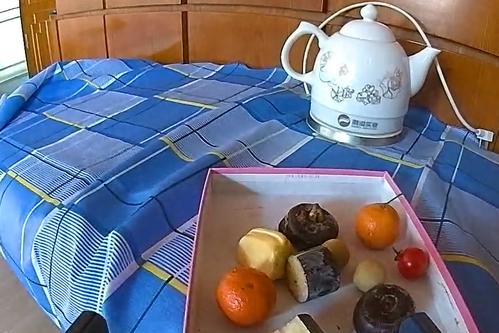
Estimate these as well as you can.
The width across the orange at (247, 295) works out to 1.5 in.
Between the small tan round fruit at (370, 272) and the orange at (247, 295), the one more in the foreground is the orange.
Depth comparison of the red cherry tomato and the blue checked cloth at (83, 172): the farther is the blue checked cloth.
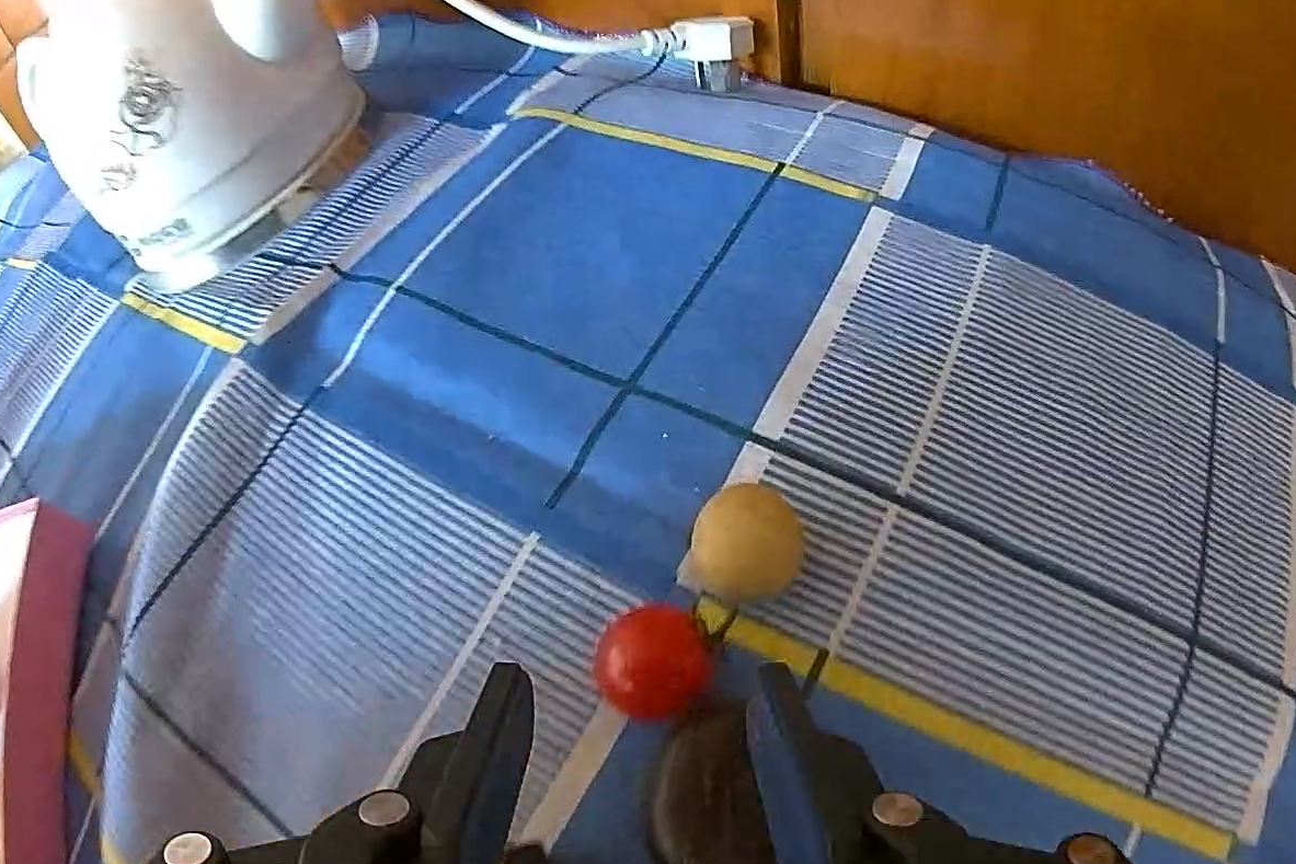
The width across the small tan ball works out to 1.0 in.
Between the kettle and the small tan ball, the one more in the foreground is the small tan ball.
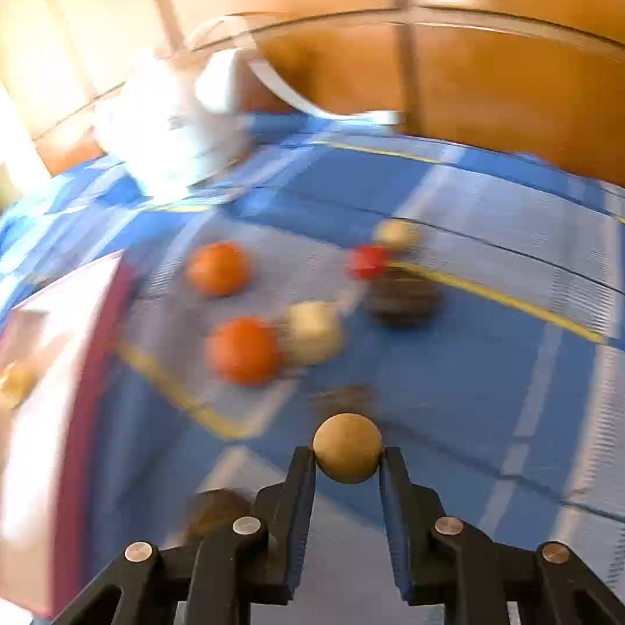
The width across the pale round fruit at (348, 442) works out to 0.9 in.
Between the pale round fruit at (348, 442) and the red tomato at (365, 260), the one more in the foreground is the pale round fruit.
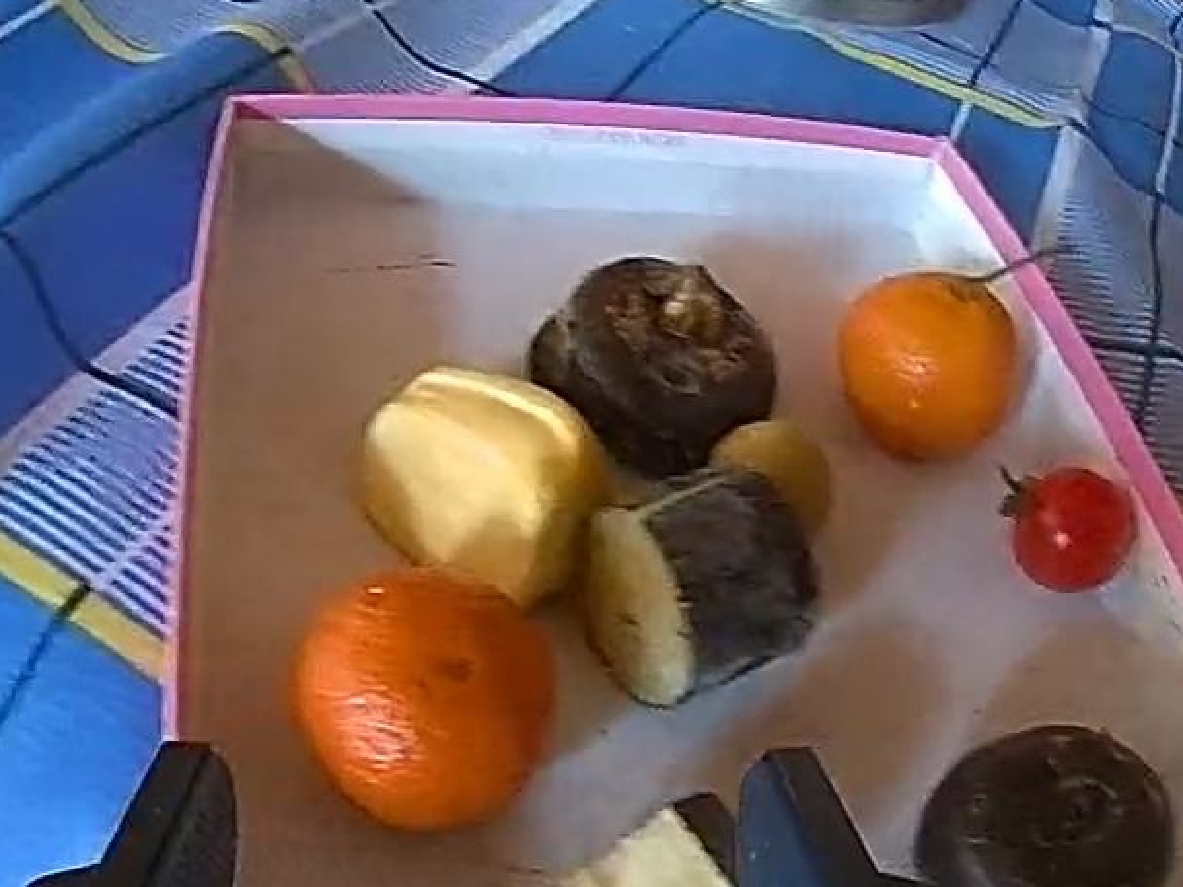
Between the red cherry tomato and the orange at (419, 675), the one more in the foreground is the orange.
